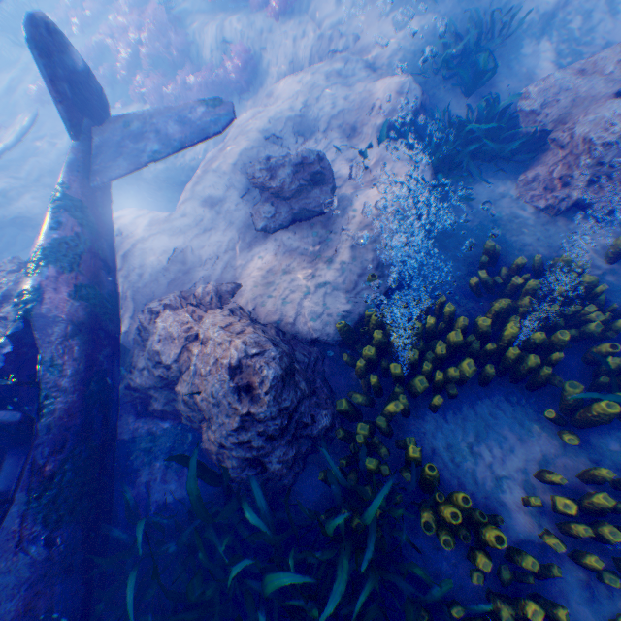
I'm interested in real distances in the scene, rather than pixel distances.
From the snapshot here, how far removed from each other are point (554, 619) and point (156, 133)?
7712 mm

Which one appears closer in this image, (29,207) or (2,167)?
(29,207)

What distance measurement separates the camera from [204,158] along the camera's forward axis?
1063 centimetres

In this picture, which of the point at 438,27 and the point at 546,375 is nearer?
the point at 546,375

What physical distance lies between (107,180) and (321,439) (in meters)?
5.12

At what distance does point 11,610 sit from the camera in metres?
2.71

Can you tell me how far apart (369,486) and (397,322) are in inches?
78.3

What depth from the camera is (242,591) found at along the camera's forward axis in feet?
10.7

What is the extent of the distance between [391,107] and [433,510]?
7.10 meters

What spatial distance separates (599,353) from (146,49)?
1658 centimetres

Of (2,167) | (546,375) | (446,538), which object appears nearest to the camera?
(446,538)

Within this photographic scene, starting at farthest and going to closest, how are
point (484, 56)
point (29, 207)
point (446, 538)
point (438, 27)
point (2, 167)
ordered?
point (2, 167) > point (29, 207) > point (438, 27) > point (484, 56) > point (446, 538)

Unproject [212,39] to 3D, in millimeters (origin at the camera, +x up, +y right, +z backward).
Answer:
(9656, -3506, -11055)

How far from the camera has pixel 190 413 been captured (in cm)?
384

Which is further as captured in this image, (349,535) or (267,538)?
(349,535)

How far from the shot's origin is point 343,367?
444cm

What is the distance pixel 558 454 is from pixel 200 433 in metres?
4.32

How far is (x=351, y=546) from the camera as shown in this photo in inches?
117

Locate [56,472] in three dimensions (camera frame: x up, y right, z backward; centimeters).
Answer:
(-170, -266, -326)

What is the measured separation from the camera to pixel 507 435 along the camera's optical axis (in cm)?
356

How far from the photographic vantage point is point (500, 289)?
15.0 feet

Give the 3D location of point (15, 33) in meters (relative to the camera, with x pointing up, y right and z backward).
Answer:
(12.68, -13.52, -14.21)

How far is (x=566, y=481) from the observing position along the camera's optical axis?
3.01m
